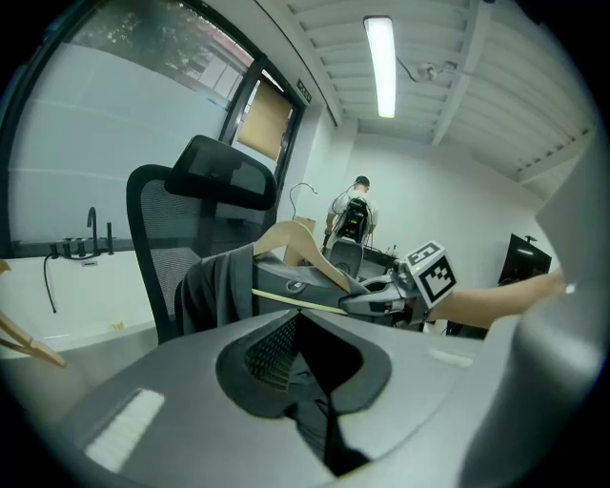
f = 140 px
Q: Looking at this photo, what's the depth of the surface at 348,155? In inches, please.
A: around 83.0 in
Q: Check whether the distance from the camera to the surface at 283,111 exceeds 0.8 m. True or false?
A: true
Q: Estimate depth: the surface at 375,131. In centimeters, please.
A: around 193.9 cm
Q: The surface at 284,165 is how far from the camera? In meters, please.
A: around 1.846 m
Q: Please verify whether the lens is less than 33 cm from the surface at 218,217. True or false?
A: false
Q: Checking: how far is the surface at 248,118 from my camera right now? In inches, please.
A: around 46.7 in
